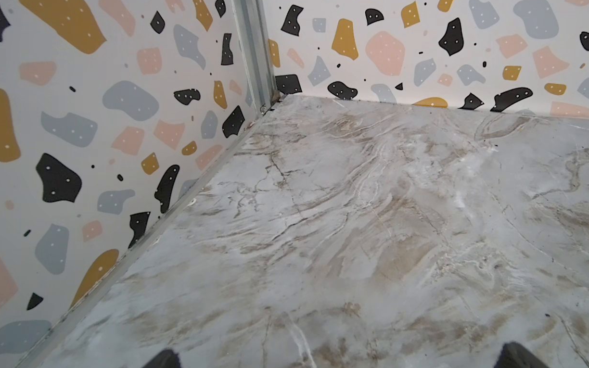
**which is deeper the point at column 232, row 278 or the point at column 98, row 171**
the point at column 98, row 171

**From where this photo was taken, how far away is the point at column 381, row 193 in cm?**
31.1cm

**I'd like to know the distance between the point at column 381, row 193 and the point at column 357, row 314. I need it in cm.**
12.3cm

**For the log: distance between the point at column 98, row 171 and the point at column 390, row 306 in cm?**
29.3cm

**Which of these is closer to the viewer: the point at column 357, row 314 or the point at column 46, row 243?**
the point at column 357, row 314

